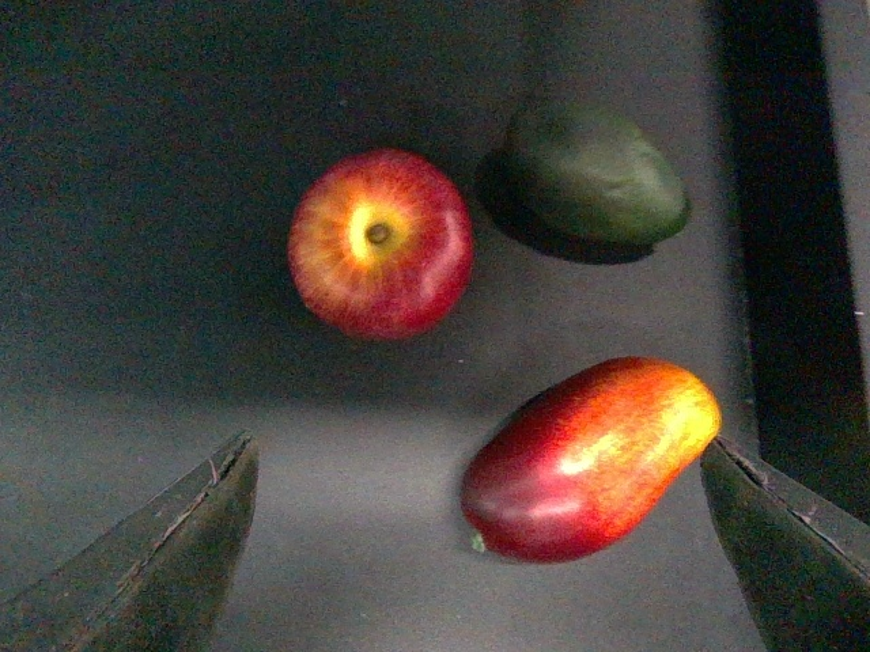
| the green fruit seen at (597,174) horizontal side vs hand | right |
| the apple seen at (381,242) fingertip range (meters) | 0.12 |
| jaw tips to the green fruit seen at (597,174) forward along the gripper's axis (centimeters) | 16 |
